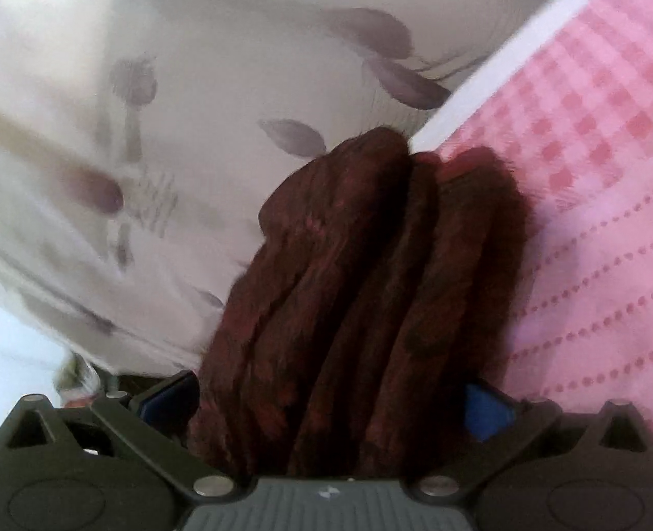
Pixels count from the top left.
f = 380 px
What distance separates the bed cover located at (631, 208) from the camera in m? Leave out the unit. 0.103
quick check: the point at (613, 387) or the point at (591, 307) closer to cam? point at (613, 387)
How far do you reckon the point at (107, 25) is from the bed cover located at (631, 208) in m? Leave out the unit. 0.531
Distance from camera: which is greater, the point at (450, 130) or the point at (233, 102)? point at (233, 102)
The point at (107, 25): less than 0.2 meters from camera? No.
